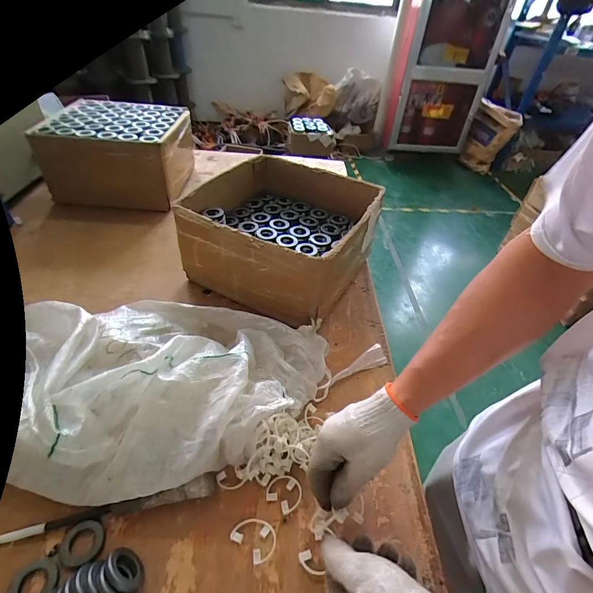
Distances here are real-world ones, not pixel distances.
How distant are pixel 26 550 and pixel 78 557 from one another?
64mm

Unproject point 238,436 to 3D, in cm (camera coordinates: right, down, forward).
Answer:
(-6.8, 16.4, 40.8)

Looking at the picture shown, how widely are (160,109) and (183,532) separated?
108.7cm

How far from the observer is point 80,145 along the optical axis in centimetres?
81.8

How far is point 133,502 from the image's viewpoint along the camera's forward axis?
1.321 ft

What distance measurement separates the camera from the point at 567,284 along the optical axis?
1.106 ft

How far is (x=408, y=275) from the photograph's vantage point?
215.7cm

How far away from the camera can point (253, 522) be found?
41.9cm

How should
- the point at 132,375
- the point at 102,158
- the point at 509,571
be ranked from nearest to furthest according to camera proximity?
the point at 509,571, the point at 132,375, the point at 102,158

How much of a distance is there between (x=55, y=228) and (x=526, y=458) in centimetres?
101.9

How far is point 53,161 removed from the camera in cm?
85.0

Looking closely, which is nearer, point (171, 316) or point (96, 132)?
point (171, 316)

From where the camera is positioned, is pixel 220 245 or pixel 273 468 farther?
pixel 220 245

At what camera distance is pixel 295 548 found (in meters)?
0.41

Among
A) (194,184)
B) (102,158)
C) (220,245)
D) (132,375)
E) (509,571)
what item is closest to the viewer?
(509,571)

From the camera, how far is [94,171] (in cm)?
86.7

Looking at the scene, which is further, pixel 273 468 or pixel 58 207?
pixel 58 207

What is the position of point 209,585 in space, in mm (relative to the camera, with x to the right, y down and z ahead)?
(-94, 311, 376)

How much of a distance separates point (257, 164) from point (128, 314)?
1.446 feet

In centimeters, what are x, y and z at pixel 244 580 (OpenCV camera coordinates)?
(-5.7, 31.0, 38.2)

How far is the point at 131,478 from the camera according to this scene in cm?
39.9

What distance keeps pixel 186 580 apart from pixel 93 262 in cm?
62.6

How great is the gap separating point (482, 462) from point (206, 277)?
54.5 centimetres
